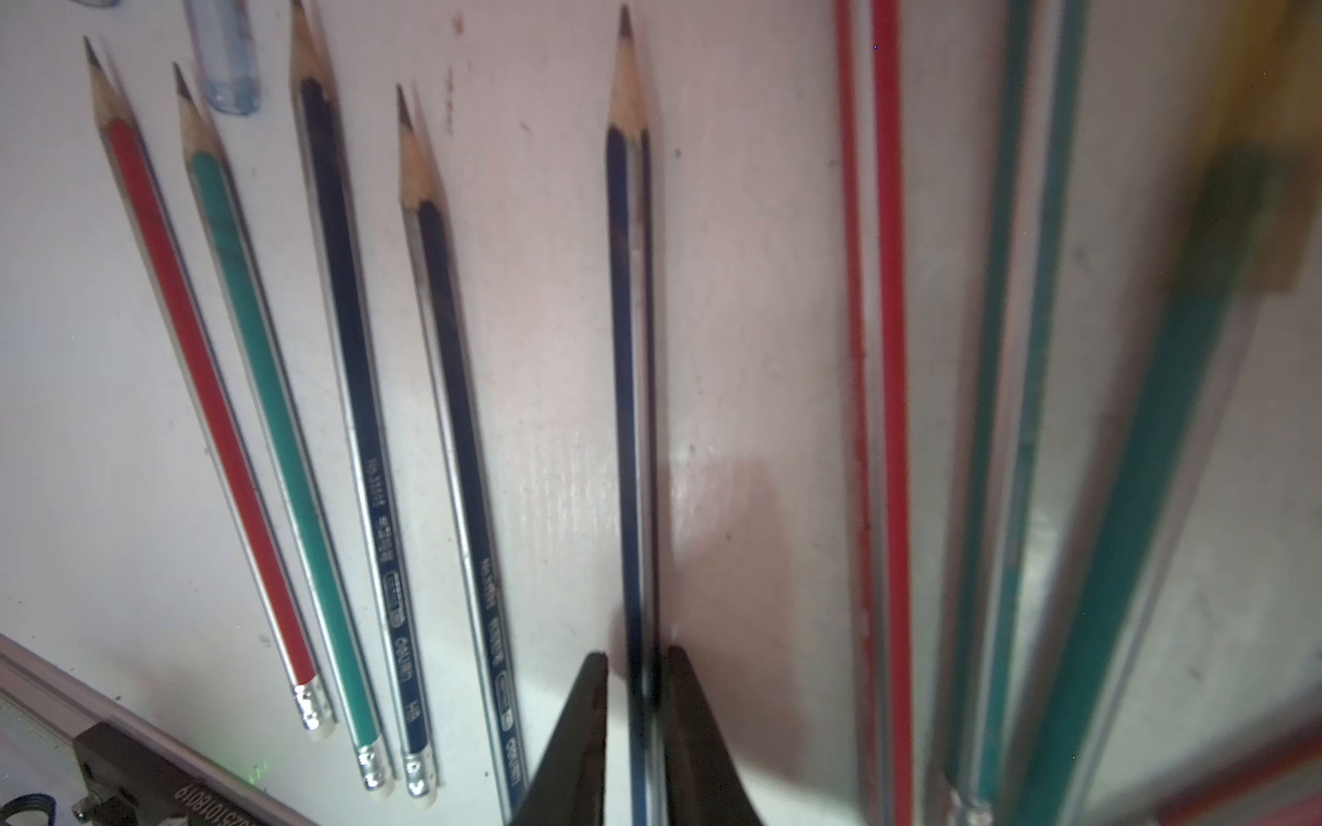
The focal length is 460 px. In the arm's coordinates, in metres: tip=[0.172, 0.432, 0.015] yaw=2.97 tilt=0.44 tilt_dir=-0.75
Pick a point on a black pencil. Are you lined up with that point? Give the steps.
Black pencil: pixel (628, 356)
Where the gripper would land: (643, 671)
Error right in the picture ≈ -0.003 m
Error up in the picture ≈ 0.061 m
Picture right, in the arm's axes = (cos(yaw), sin(yaw)) = (cos(2.97), sin(2.97)) = (-0.985, 0.171)
Picture up, in the arm's axes = (-sin(yaw), cos(yaw)) = (-0.171, -0.985)
Move = error right * picture right + error up * picture up = -0.003 * (-0.985, 0.171) + 0.061 * (-0.171, -0.985) = (-0.007, -0.061) m
Target = tip + move = (0.172, 0.432) + (-0.007, -0.061) = (0.165, 0.371) m
Length of the move = sqrt((-0.007)^2 + (-0.061)^2) = 0.061 m
Lined up (within 0.02 m)? 0.061 >= 0.02, so no
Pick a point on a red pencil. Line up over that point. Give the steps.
Red pencil: pixel (206, 400)
Where the gripper would land: (643, 671)
Error right in the picture ≈ -0.129 m
Error up in the picture ≈ 0.045 m
Picture right, in the arm's axes = (cos(yaw), sin(yaw)) = (cos(2.97), sin(2.97)) = (-0.985, 0.171)
Picture up, in the arm's axes = (-sin(yaw), cos(yaw)) = (-0.171, -0.985)
Move = error right * picture right + error up * picture up = -0.129 * (-0.985, 0.171) + 0.045 * (-0.171, -0.985) = (0.119, -0.066) m
Target = tip + move = (0.172, 0.432) + (0.119, -0.066) = (0.291, 0.366) m
Length of the move = sqrt(0.119^2 + (-0.066)^2) = 0.136 m
Already lined up (within 0.02 m)? 0.136 >= 0.02, so no
